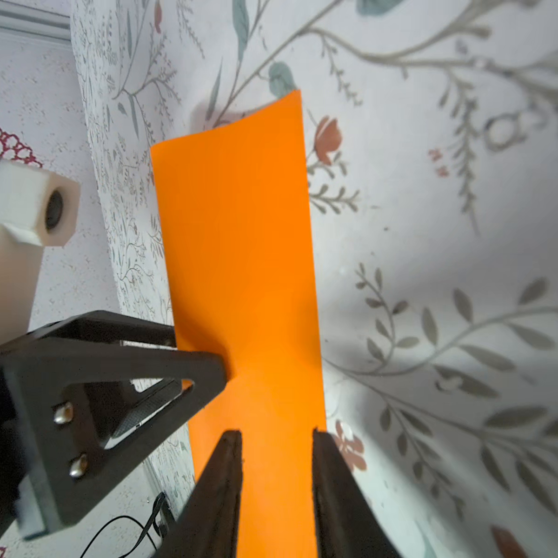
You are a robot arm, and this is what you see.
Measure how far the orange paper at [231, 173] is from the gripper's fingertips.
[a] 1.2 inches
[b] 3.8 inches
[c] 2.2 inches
[b] 3.8 inches
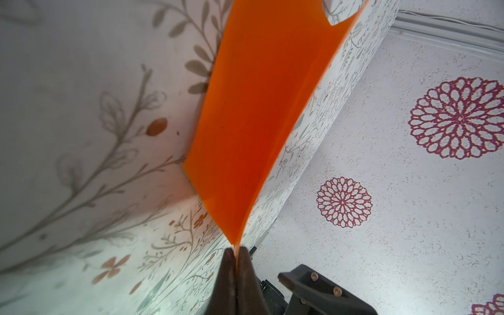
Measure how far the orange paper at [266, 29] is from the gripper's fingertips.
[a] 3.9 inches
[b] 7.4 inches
[a] 3.9 inches
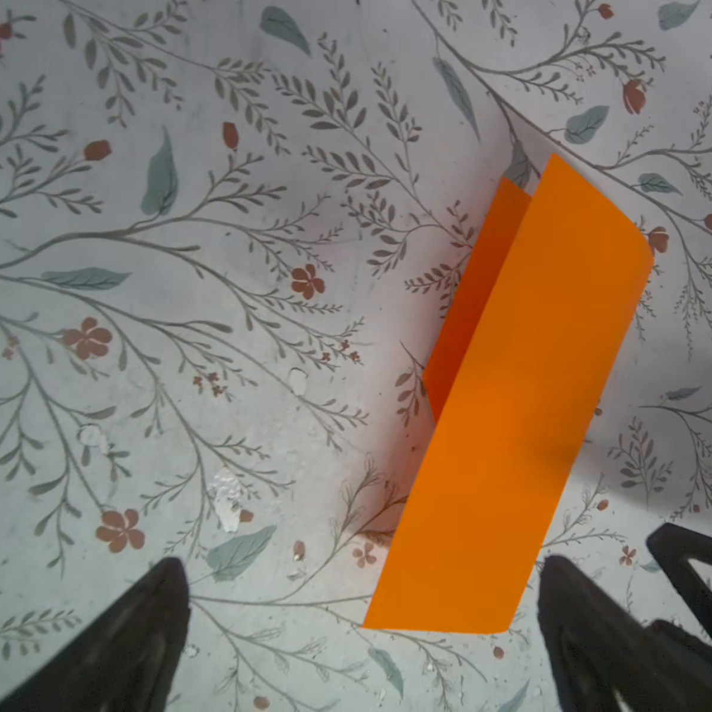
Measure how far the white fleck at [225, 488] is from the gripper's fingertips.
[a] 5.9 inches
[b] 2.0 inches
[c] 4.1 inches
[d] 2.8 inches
[c] 4.1 inches
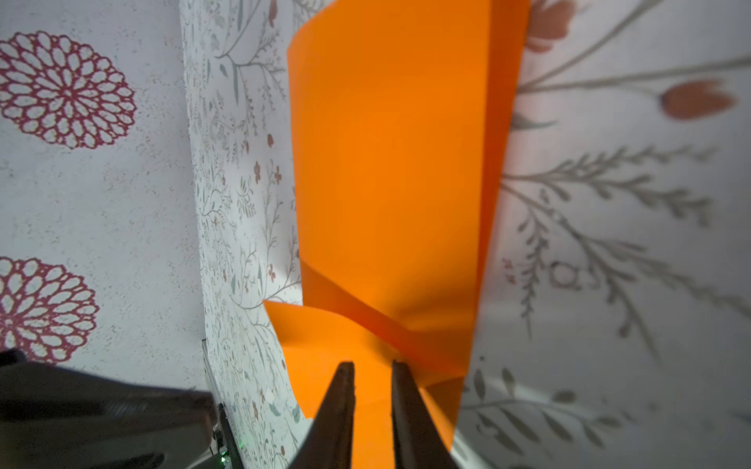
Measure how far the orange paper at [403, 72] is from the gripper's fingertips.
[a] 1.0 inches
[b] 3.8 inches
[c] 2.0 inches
[b] 3.8 inches
